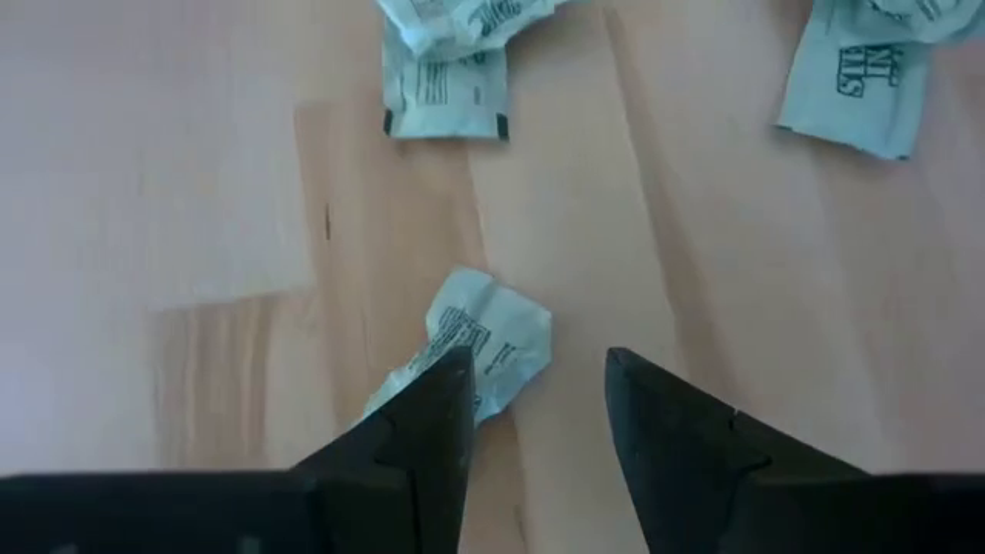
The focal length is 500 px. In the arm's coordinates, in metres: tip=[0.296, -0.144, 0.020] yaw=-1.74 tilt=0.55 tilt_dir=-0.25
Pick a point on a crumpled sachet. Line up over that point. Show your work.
Crumpled sachet: pixel (507, 334)
Where the gripper would land: (538, 369)
Gap right in the picture ~ -0.008 m
Gap up in the picture ~ 0.009 m
Picture right, in the arm's axes = (cos(yaw), sin(yaw)) = (cos(-1.74), sin(-1.74)) = (-0.168, -0.986)
Picture up, in the arm's axes = (-sin(yaw), cos(yaw)) = (0.986, -0.168)
Move = gap right * picture right + gap up * picture up = -0.008 * (-0.168, -0.986) + 0.009 * (0.986, -0.168) = (0.010, 0.006) m
Target = tip + move = (0.296, -0.144) + (0.010, 0.006) = (0.306, -0.138) m
Distance to move = sqrt(0.010**2 + 0.006**2) = 0.012 m
Lined up before moving (within 0.02 m)? 0.012 < 0.02, so yes
